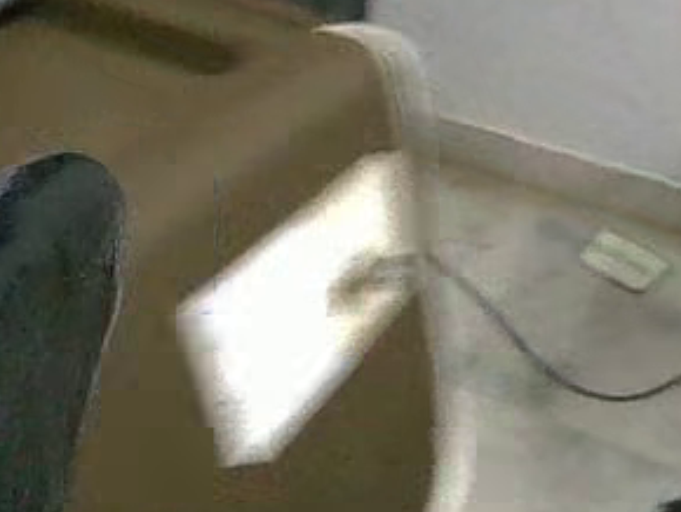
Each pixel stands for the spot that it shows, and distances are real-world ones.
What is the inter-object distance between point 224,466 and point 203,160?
83 mm

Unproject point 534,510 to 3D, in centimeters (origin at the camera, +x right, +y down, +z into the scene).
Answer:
(20.2, 26.5, 102.2)

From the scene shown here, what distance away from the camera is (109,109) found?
0.298m

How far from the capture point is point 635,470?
107.1 centimetres

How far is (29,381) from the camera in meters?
0.078

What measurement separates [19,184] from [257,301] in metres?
0.185

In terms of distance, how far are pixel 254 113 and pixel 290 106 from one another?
13 millimetres

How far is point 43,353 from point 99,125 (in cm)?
22.1

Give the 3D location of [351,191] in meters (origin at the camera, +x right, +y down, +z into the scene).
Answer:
(0.003, -0.021, 0.307)

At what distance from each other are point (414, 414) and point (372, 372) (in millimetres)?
43

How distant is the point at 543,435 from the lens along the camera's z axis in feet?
3.615

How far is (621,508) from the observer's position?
1.032 metres

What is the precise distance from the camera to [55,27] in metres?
0.338

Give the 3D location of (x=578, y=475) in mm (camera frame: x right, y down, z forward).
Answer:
(260, 238, 1060)

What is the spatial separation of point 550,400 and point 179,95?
0.924 meters

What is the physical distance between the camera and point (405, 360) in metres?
0.352

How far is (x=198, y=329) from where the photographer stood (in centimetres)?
25.2

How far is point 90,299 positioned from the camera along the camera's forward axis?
95 millimetres
